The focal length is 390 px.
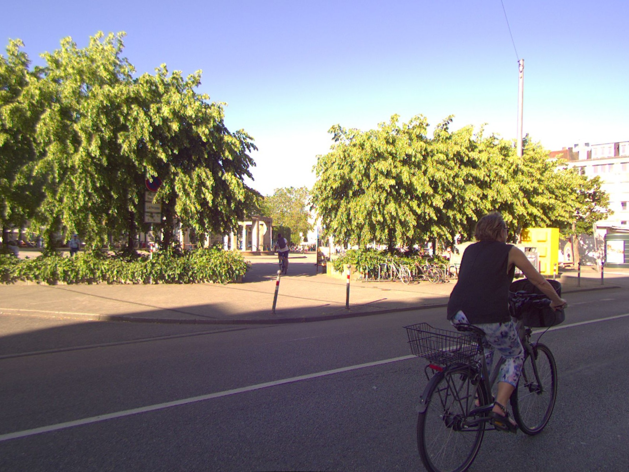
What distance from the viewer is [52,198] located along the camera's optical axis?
11.9 meters

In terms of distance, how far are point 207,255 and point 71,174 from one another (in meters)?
5.06

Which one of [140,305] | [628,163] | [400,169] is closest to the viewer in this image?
[140,305]

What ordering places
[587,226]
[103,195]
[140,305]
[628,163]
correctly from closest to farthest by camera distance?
[140,305] < [103,195] < [587,226] < [628,163]

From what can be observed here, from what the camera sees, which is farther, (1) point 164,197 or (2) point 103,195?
(1) point 164,197

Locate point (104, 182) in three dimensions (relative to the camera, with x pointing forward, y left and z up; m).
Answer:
(11.90, 6.62, 1.62)

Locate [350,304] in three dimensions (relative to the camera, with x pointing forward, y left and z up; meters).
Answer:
(9.84, -0.90, -1.66)

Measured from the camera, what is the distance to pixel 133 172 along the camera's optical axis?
42.9ft

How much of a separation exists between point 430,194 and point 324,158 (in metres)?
4.93

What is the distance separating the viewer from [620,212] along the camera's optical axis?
68.2m

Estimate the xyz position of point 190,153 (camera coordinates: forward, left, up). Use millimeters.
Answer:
(13147, 4255, 2729)

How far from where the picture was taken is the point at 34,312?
807 cm

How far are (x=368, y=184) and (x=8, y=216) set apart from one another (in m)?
12.8

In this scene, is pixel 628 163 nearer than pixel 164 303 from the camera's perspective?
No

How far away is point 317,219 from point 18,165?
10.8 metres

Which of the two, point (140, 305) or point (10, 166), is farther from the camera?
point (10, 166)

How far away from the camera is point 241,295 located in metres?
10.9

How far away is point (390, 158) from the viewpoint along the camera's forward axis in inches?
656

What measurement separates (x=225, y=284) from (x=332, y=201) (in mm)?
6545

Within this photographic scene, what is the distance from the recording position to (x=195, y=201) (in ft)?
42.5

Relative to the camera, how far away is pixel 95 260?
1268 cm

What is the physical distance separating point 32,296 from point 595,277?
76.2 ft

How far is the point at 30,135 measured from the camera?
1172 cm
